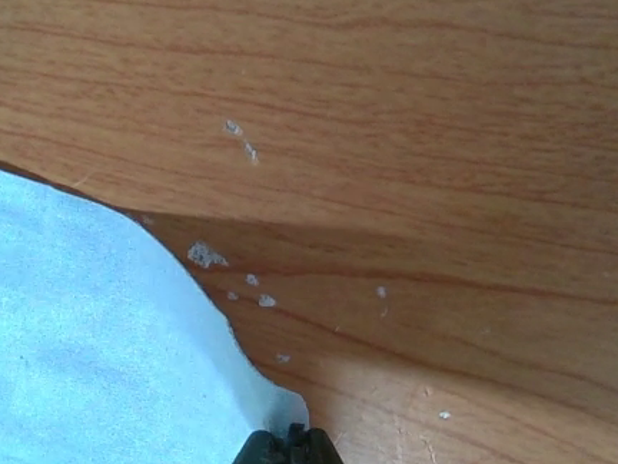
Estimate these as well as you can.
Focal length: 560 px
> Is point column 0, row 108 or point column 607, row 70 the nearer one? Answer in a sentence.
That would be point column 607, row 70.
> If I'm looking through this camera, how far away is point column 282, row 358? (in m) Answer in a sentence.
That's 0.120 m.
> How much distance separates the camera from point column 241, row 2? (in m) Tell me briefly.
About 0.110 m from the camera.
> Tell me how far into the scene point column 537, row 96 sits, measured from the camera. (in m) Tell me briefly.
0.102 m, roughly.
